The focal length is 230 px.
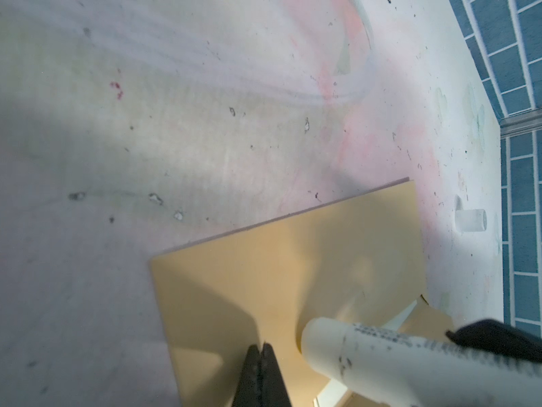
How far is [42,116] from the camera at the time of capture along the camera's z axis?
6.1 centimetres

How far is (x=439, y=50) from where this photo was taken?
299mm

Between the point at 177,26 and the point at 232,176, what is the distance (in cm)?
5.5

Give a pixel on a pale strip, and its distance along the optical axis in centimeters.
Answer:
[402, 315], 18.6 centimeters

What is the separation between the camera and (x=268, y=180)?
10.9 centimetres

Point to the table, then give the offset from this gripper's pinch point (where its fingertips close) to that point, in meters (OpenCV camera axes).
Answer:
(118,141), offset (-0.043, -0.077, -0.018)

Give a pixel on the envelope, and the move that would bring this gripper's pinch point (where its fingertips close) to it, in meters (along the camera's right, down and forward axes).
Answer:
[293, 268], offset (0.017, -0.027, 0.024)

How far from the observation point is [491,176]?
463 millimetres

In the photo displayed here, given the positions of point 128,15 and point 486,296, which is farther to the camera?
point 486,296

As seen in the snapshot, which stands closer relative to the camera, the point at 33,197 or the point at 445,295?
the point at 33,197

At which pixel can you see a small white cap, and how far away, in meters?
(469, 219), 0.295 meters

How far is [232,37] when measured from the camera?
0.344 ft

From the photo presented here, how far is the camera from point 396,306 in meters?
0.18

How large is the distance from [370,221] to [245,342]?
0.12 meters

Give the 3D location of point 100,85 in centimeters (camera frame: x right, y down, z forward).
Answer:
(-5.3, -3.4, 7.1)

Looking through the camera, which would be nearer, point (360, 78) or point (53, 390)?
point (53, 390)

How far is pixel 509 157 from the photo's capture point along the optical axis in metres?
0.59

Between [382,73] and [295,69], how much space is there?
0.11 meters

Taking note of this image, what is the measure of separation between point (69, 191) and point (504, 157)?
32.48 inches

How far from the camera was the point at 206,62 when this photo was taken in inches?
3.75

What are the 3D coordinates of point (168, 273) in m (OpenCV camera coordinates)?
(-0.036, 0.023, 0.076)
